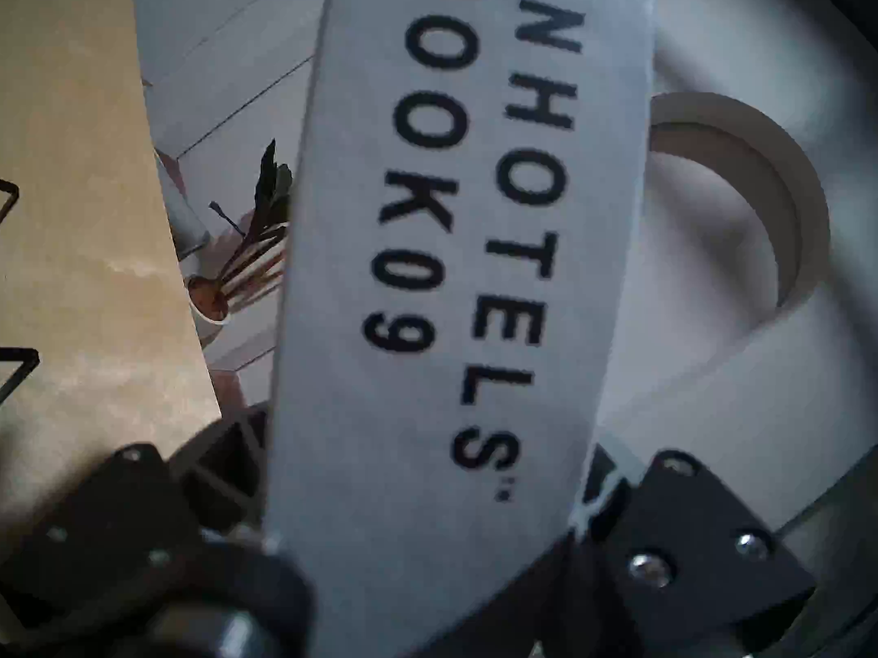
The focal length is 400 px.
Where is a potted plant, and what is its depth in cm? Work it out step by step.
Location: (238, 285)
Edges: (215, 333), (274, 157)
Span in the image = √((274 − 215)² + (333 − 157)²) = 186 px
True span ≈ 66.8 cm
Distance = focal length × true span ÷ span in the image = 400 × 66.8 ÷ 186 = 143.7 cm
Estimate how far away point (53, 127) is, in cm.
41.1
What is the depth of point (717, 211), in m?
1.226
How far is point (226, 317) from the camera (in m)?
1.453
